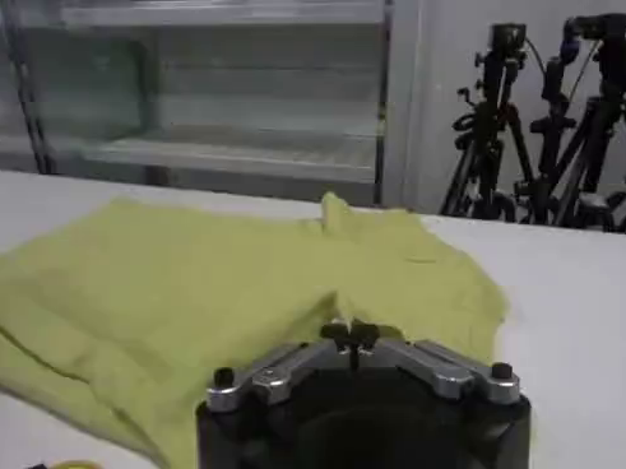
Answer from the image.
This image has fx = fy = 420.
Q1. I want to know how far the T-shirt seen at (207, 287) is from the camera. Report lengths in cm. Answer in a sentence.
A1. Looking through the camera, the T-shirt seen at (207, 287) is about 40.0 cm away.

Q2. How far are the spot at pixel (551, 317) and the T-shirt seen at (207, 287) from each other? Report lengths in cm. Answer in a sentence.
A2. The distance from the spot at pixel (551, 317) to the T-shirt seen at (207, 287) is 30.8 cm.

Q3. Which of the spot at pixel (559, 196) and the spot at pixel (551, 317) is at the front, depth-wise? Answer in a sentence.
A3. Between the spot at pixel (551, 317) and the spot at pixel (559, 196), the nearer to the camera turns out to be the spot at pixel (551, 317).

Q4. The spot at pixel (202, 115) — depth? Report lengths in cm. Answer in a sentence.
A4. From the lens, the spot at pixel (202, 115) is about 152.2 cm away.

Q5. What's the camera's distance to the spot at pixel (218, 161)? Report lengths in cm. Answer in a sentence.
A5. The spot at pixel (218, 161) lies at roughly 114.4 cm from the camera.

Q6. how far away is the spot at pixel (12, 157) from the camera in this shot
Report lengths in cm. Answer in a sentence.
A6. The camera's distance to the spot at pixel (12, 157) comes out to 142.3 cm.

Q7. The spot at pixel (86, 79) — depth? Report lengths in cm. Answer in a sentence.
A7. From the lens, the spot at pixel (86, 79) is about 129.3 cm away.

